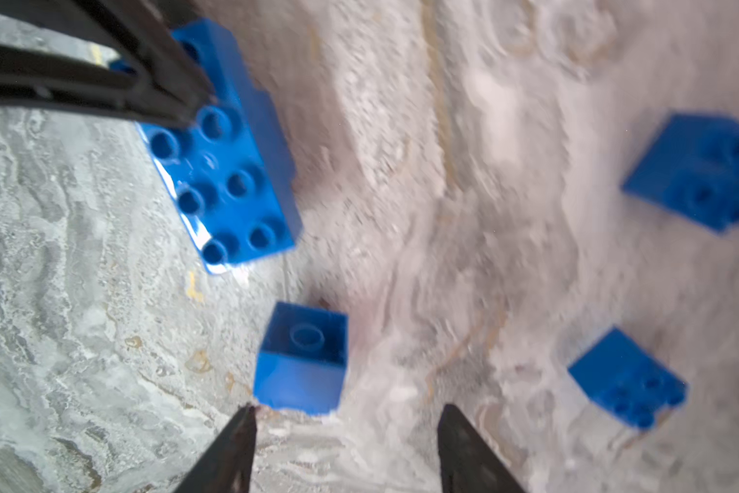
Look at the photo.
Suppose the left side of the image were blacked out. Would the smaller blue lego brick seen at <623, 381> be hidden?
No

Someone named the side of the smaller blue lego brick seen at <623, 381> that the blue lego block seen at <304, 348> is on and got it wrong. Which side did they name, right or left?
Right

